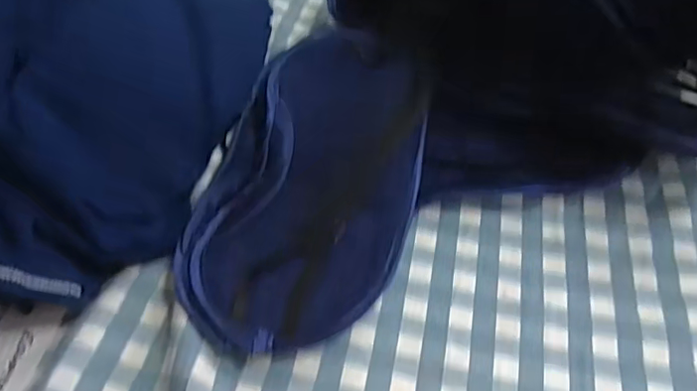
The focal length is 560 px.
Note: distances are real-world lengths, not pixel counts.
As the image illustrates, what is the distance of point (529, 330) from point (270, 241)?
0.393 ft

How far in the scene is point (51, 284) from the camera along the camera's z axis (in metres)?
0.220

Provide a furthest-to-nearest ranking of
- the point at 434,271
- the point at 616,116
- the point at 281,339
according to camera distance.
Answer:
the point at 616,116 → the point at 434,271 → the point at 281,339

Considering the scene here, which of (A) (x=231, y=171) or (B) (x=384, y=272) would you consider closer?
(B) (x=384, y=272)

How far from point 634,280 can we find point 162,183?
8.76 inches

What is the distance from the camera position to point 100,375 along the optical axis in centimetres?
22.6

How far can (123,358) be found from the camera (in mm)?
232

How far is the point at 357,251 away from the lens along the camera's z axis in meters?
0.251

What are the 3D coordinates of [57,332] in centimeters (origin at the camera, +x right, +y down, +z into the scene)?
(-12.6, 5.9, 24.0)

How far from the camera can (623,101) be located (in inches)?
11.53

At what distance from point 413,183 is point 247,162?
0.272ft

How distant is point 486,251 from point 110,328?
171mm

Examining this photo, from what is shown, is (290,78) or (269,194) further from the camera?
(290,78)

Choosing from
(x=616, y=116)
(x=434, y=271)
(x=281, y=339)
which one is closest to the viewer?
(x=281, y=339)

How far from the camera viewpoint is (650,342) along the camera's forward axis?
233 mm

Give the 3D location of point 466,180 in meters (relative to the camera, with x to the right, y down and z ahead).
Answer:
(0.060, -0.008, 0.286)

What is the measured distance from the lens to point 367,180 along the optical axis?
26.8 centimetres

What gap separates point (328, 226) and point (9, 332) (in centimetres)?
14.4

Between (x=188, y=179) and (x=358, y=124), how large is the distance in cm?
8.9

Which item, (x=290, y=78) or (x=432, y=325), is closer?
(x=432, y=325)

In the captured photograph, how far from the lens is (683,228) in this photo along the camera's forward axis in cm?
26.9

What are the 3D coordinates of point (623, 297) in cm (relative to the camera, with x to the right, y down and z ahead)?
(12.2, 4.5, 24.8)

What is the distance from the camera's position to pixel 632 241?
0.266 metres
